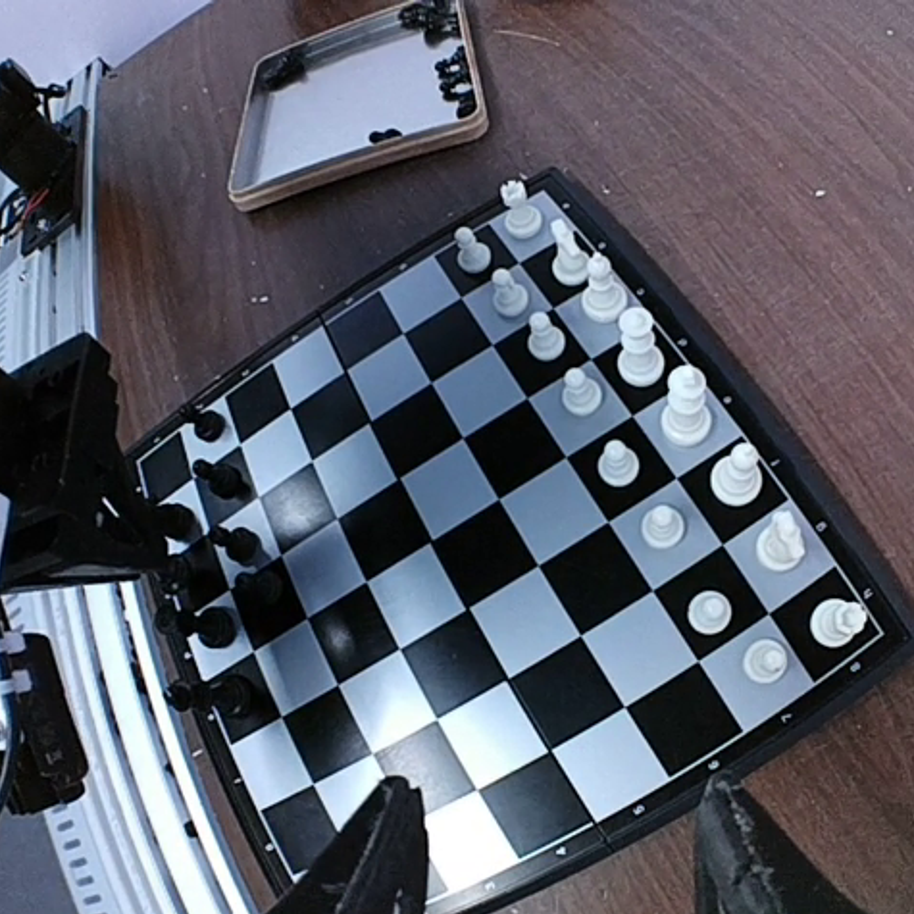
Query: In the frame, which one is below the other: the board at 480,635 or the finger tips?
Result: the finger tips
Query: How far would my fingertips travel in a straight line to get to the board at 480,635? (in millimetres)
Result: 154 millimetres
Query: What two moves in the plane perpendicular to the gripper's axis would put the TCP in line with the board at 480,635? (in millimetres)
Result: 28 millimetres left and 73 millimetres down
